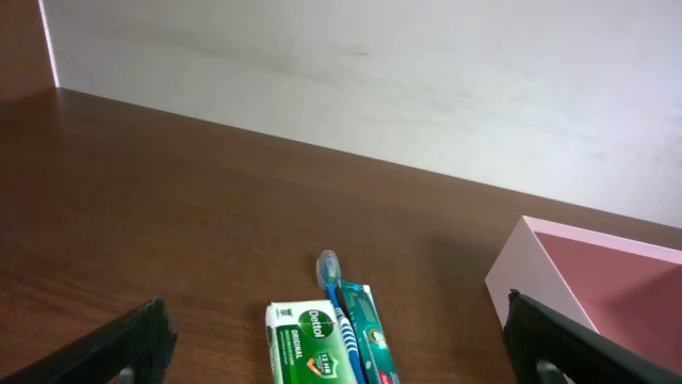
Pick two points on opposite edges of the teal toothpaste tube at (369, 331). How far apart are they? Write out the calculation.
True size ≈ 2.3 cm
Edges: (356, 336), (382, 328)
Size in pixels = √((382 − 356)² + (336 − 328)²) = 27 px
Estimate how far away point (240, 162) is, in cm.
51.9
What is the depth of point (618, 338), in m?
0.36
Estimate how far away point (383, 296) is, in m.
0.35
